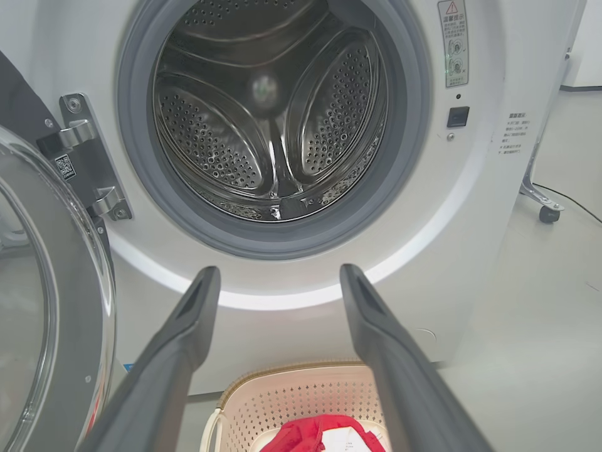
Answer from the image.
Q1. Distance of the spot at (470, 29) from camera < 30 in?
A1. yes

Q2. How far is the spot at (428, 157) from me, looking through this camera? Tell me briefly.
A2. The depth is 14.4 in.

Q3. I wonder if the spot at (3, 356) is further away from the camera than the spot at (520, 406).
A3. no

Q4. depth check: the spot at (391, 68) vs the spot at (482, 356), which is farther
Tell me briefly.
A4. The spot at (482, 356) is further away.

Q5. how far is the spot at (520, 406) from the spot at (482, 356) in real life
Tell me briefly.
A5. About 3.9 in.

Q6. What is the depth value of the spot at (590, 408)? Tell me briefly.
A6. 21.0 in, roughly.

